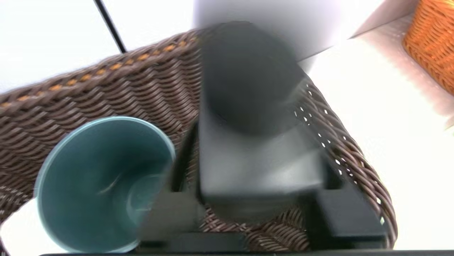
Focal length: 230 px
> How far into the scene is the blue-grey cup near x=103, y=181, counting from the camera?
18.1 cm
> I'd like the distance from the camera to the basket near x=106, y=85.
16.4 cm
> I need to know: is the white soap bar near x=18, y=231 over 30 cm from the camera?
no
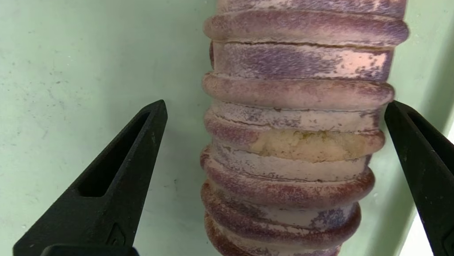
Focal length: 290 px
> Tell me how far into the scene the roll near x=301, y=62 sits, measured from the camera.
8.1 cm
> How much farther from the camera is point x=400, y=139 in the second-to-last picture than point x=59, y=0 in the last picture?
14.2 cm
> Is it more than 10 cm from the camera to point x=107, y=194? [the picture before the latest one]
yes
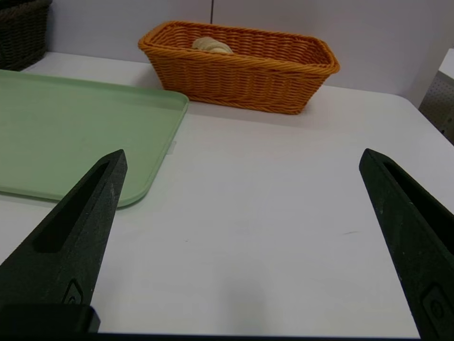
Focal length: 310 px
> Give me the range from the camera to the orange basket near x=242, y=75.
44.3 cm
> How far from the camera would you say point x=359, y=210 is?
32.3 cm
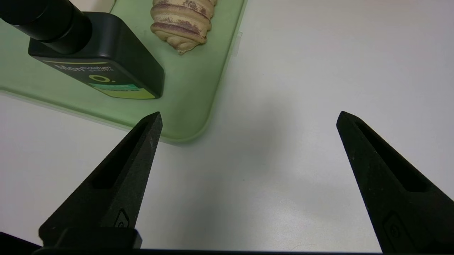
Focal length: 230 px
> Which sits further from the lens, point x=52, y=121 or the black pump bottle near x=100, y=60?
point x=52, y=121
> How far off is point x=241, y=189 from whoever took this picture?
23.2 cm
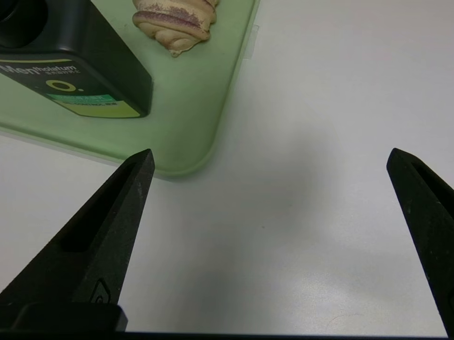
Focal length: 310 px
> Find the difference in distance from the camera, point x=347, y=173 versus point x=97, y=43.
5.7 cm
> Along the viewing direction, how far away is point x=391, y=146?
22.2 cm
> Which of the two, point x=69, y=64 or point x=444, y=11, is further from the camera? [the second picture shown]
point x=69, y=64
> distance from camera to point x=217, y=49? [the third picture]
50.9 cm
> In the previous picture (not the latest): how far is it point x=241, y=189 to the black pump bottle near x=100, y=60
16.6 cm
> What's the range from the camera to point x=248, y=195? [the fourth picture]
23.0 cm
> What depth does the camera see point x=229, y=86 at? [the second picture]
9.1 cm
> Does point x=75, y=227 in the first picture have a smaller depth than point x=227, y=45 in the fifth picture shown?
yes
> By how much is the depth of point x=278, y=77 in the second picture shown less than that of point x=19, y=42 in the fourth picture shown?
19.5 cm
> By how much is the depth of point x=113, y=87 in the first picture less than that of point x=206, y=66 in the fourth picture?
8.7 cm
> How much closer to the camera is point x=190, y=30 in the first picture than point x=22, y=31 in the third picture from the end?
33.6 cm
